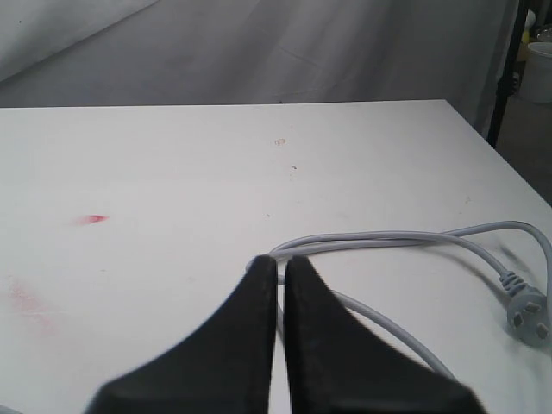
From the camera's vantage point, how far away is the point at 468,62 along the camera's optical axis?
0.946m

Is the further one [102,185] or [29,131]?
[29,131]

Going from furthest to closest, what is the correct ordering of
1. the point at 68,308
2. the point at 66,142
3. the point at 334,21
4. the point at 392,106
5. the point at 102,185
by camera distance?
the point at 334,21
the point at 392,106
the point at 66,142
the point at 102,185
the point at 68,308

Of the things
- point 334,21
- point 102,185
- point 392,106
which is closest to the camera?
point 102,185

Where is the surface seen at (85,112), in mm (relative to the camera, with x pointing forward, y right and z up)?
(644, -285, 115)

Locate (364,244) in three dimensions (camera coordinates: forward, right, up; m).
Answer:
(0.396, 0.083, -0.052)

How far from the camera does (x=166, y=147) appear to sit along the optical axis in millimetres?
553

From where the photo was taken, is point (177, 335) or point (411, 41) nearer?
point (177, 335)

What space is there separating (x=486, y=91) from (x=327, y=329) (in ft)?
3.450

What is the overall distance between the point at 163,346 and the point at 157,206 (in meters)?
0.173

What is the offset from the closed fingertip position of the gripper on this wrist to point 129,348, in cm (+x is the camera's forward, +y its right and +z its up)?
(18.1, -10.4, -7.9)

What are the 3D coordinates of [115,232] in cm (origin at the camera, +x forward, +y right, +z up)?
(40.7, -15.3, -4.2)

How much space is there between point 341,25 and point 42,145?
0.629m

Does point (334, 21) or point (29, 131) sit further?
point (334, 21)

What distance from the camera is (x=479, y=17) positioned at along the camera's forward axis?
89.2cm

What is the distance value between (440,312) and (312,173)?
220 mm

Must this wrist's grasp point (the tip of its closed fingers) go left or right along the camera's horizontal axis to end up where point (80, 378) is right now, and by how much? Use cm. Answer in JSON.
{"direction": "left", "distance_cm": 12.9}

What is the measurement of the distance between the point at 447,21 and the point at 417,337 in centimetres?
78.7

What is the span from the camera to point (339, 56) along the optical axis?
937 millimetres

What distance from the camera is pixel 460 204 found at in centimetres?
45.2

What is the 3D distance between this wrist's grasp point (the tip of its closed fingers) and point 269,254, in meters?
0.258

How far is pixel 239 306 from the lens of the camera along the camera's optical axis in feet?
0.282

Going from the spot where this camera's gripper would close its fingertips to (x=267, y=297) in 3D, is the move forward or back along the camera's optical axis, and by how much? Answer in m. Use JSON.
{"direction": "back", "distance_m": 0.029}

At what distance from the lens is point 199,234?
0.407 metres

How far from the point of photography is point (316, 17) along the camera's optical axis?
2.912 feet

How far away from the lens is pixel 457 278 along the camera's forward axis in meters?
0.366

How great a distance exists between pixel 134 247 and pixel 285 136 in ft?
0.897
